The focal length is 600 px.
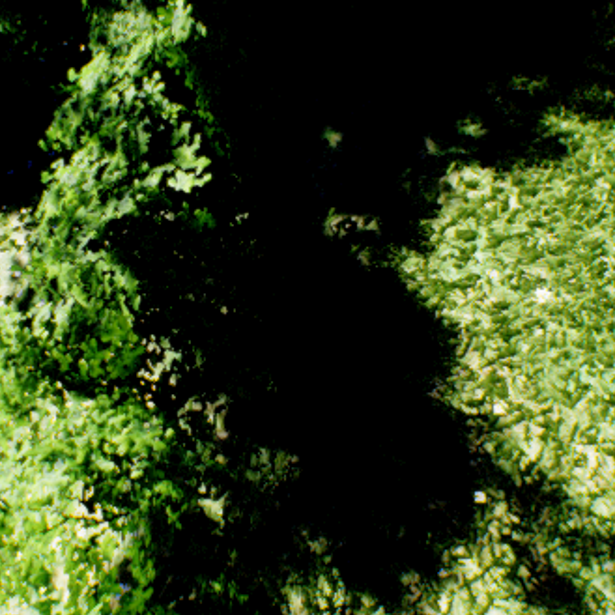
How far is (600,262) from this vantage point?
3538 mm

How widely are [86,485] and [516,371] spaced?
2.25m

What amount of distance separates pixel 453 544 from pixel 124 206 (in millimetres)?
2414

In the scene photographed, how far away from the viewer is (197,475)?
11.1ft

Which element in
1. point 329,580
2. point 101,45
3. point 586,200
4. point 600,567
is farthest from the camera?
point 101,45

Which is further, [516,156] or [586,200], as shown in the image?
[516,156]

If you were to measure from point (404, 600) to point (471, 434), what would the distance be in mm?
917

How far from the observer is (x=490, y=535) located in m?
3.22

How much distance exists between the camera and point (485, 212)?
3895mm

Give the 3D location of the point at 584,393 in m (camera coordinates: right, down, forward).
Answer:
(1.38, 0.42, 3.33)

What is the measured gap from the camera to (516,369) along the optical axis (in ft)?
11.5

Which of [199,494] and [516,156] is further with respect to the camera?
[516,156]

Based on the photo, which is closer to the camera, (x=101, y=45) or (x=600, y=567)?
(x=600, y=567)

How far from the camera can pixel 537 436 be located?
3301 millimetres

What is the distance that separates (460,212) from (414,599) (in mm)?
2243

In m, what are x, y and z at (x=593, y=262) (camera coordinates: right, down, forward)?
(1.53, -0.27, 3.53)

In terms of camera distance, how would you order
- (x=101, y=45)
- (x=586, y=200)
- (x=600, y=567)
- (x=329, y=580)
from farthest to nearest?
(x=101, y=45) > (x=586, y=200) > (x=329, y=580) > (x=600, y=567)

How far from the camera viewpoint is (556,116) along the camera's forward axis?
12.9 ft

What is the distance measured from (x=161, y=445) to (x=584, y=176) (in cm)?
290

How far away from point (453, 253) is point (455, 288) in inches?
10.2

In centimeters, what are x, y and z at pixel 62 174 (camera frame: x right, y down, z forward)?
(-149, -81, 341)

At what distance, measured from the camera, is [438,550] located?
3260 mm

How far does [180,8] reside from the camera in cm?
350
